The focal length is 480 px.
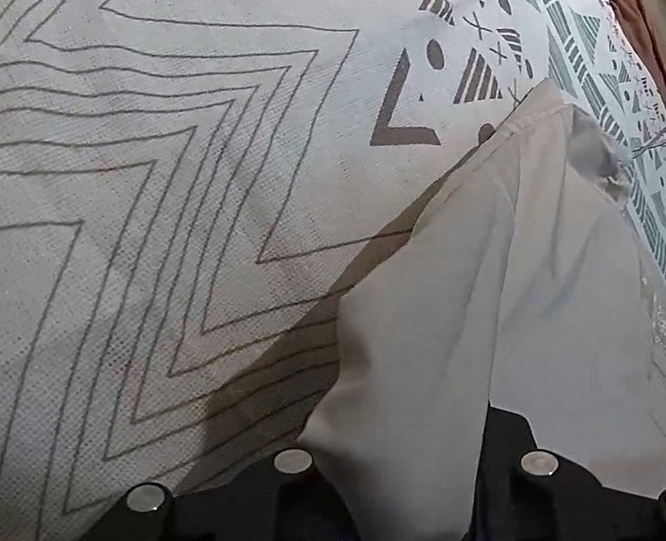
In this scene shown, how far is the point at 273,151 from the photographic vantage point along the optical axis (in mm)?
123

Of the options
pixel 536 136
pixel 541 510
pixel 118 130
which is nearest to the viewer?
pixel 541 510

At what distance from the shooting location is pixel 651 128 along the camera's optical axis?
1.715ft

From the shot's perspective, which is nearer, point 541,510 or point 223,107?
point 541,510

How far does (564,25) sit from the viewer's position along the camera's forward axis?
0.375m

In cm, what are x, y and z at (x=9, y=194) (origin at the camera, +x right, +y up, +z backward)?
(-6.4, 1.4, -7.9)

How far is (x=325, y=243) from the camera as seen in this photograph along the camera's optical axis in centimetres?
12.9

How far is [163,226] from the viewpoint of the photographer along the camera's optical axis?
0.100m

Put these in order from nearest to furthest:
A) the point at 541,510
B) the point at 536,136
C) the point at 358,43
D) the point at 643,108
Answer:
the point at 541,510 < the point at 358,43 < the point at 536,136 < the point at 643,108

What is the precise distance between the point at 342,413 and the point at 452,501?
2.6cm

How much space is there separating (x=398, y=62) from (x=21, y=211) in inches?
5.39

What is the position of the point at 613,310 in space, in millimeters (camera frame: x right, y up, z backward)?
(150, -23, -229)

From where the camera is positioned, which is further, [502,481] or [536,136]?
[536,136]

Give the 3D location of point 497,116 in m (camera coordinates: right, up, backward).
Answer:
(0.075, 0.072, -0.207)

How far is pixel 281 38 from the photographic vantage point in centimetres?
13.2

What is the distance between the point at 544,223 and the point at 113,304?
171 millimetres

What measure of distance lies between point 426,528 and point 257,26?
0.132m

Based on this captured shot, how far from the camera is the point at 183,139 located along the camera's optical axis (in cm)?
10.7

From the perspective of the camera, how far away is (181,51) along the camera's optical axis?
11.0 centimetres

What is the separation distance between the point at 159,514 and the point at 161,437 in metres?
0.021

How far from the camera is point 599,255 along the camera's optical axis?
22.7cm

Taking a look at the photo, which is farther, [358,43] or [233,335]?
[358,43]

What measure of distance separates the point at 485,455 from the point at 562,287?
0.445 feet
